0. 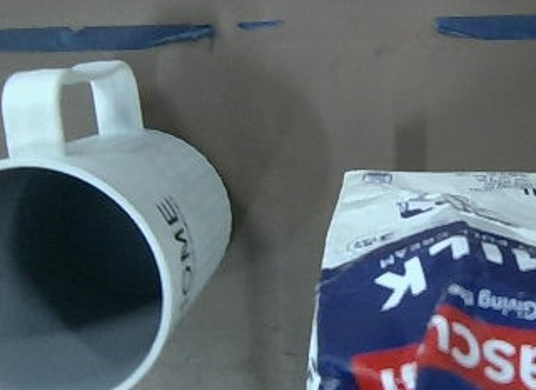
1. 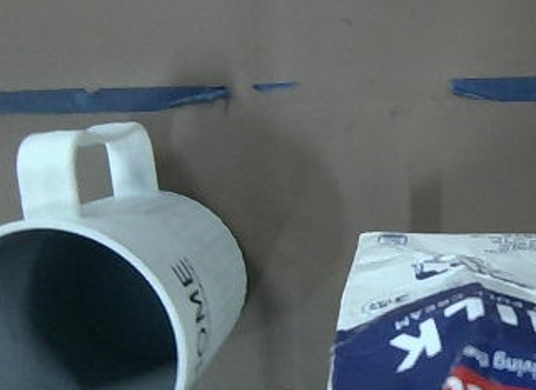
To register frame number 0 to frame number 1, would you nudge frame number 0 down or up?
down
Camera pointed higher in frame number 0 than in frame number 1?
no
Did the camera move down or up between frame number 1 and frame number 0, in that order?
down
